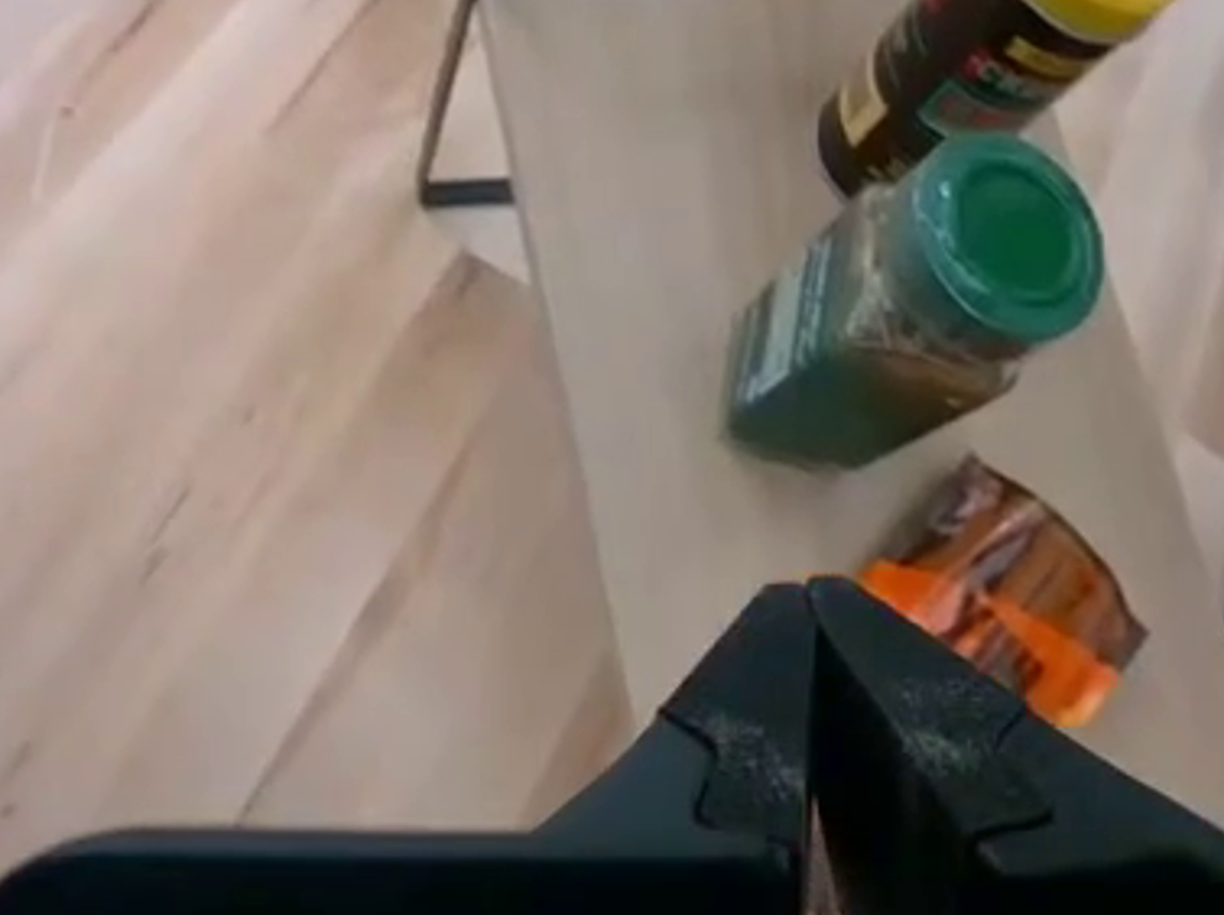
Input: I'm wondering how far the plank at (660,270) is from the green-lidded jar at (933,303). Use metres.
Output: Approximately 0.098 metres.
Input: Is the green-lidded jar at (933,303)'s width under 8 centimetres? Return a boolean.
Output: True
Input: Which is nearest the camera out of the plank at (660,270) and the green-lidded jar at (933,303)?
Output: The green-lidded jar is nearer.
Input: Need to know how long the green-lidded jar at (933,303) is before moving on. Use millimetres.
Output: Maybe 107 millimetres.
